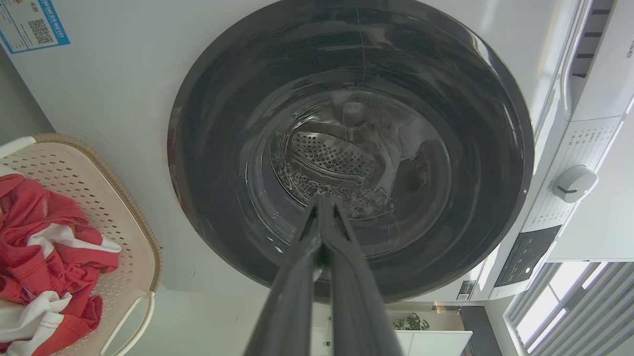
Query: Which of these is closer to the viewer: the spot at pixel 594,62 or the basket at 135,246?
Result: spot at pixel 594,62
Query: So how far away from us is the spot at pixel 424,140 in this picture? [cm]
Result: 33.3
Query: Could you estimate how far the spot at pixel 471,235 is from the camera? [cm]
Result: 35.5
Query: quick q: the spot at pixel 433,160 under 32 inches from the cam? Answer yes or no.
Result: yes
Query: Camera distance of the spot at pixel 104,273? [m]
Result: 0.414
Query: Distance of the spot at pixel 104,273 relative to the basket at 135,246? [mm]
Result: 79
